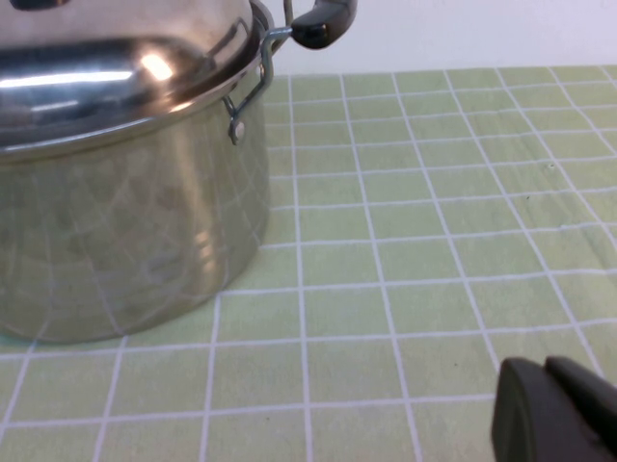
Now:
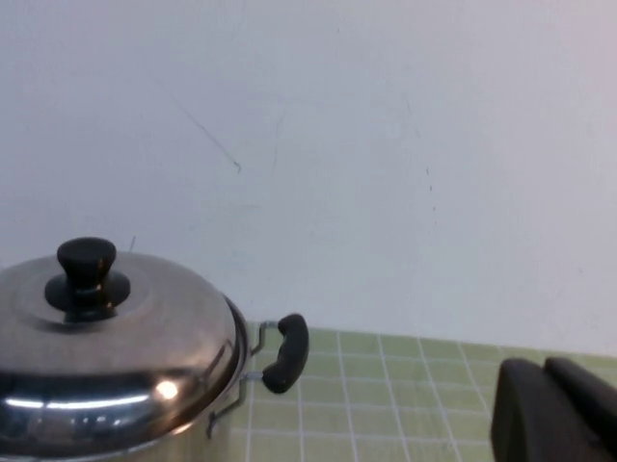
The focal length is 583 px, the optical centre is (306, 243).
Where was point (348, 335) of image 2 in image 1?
[407, 74]
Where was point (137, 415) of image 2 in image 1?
[119, 96]
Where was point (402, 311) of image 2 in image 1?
[473, 35]
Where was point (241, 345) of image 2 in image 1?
[262, 27]
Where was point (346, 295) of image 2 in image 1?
[400, 24]
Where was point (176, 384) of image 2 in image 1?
[171, 57]
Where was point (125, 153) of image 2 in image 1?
out of view
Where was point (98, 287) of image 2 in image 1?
out of view
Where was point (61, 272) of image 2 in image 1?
out of view
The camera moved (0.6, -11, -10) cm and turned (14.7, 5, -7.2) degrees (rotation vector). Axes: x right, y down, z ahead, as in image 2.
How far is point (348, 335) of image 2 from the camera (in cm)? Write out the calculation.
In image 1: (407, 74)
Lens distortion: small
Corrected for the turn = (407, 74) rotated by (-14.7, -5, 7.2) degrees = (363, 239)
Shift in y = 239 - 335 = -96 px
Pixels from centre = 239 - 243 = -4 px
Depth = (focal length * move down - pixels from centre * move ahead) / shift = (583 * (-11) - (-4) * (-10)) / (-96) = (-6413 - 40) / (-96) = -6453 / (-96) = 67.2 cm
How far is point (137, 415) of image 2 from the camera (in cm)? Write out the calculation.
In image 1: (119, 96)
Lens distortion: small
Corrected for the turn = (119, 96) rotated by (-14.7, -5, 7.2) degrees = (80, 221)
Shift in y = 221 - 415 = -194 px
Pixels from centre = 221 - 243 = -22 px
Depth = (focal length * move down - pixels from centre * move ahead) / shift = (583 * (-11) - (-22) * (-10)) / (-194) = (-6413 - 220) / (-194) = -6633 / (-194) = 34.2 cm
